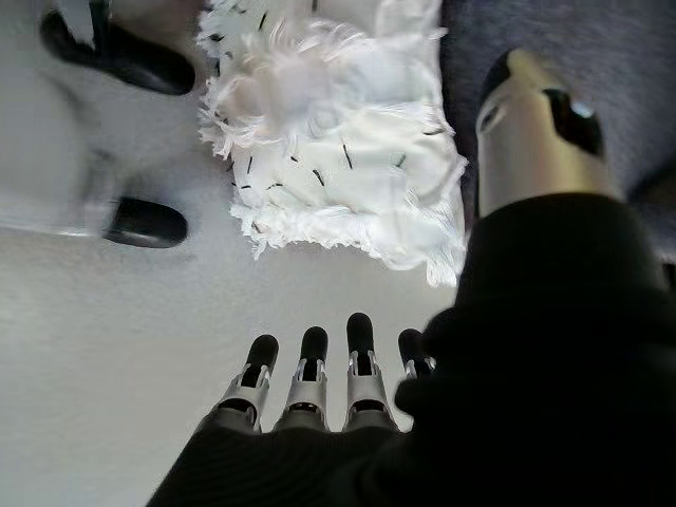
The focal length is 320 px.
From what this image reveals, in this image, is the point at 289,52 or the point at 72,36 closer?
the point at 289,52

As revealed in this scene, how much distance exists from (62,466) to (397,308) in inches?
24.61

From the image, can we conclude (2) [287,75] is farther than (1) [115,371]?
No

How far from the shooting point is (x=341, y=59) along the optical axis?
29.7 cm

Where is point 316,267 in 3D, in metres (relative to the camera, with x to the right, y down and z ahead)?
(-0.036, 0.019, 0.638)

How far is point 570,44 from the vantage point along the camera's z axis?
12.55 inches

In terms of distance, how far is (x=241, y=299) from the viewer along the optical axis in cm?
58.6

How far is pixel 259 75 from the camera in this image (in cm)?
35.0

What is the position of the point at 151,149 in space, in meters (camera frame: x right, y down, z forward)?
(-0.292, -0.174, 0.521)

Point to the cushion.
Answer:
[339,136]

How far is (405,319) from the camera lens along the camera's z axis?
0.73m

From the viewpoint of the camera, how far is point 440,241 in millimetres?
337

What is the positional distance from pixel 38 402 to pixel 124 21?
58.4 cm

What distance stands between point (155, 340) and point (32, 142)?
336 mm

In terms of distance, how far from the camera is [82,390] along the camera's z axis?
488 mm

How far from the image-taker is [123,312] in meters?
0.51

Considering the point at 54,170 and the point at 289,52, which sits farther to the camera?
the point at 54,170

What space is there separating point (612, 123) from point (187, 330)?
2.131ft
